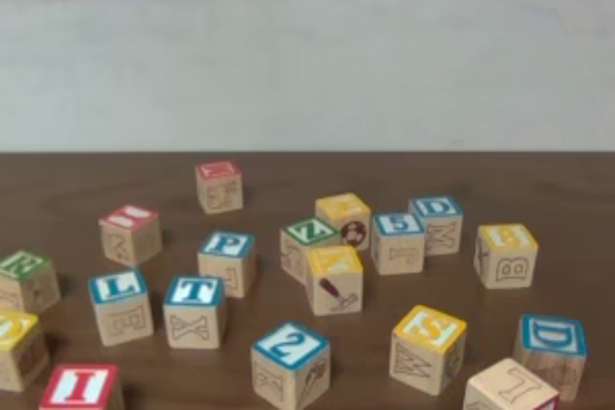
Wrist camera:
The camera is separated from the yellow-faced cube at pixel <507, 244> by 42.0 centimetres.
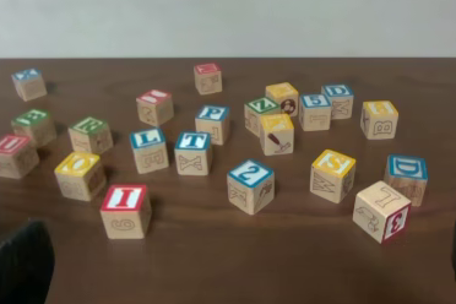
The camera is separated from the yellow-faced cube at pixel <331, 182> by 34.0 centimetres.
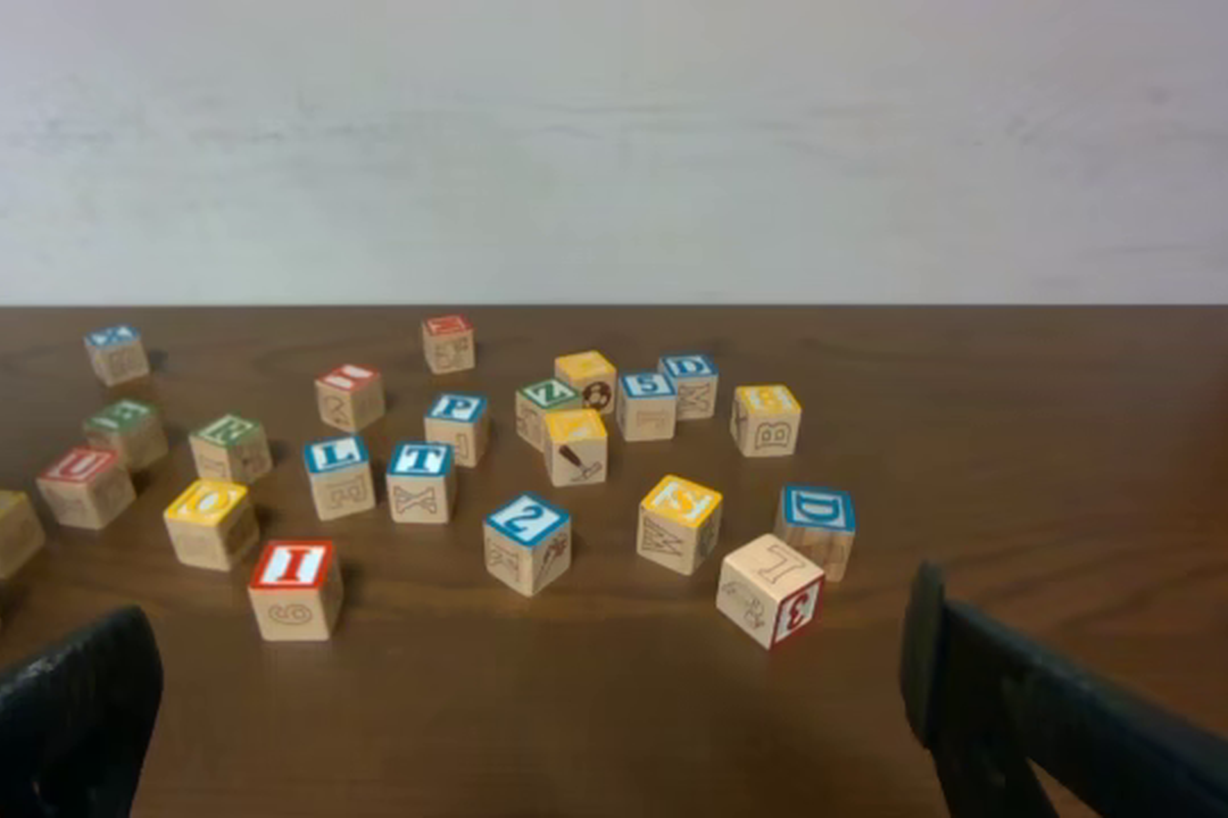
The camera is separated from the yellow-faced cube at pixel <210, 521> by 33.9 centimetres.
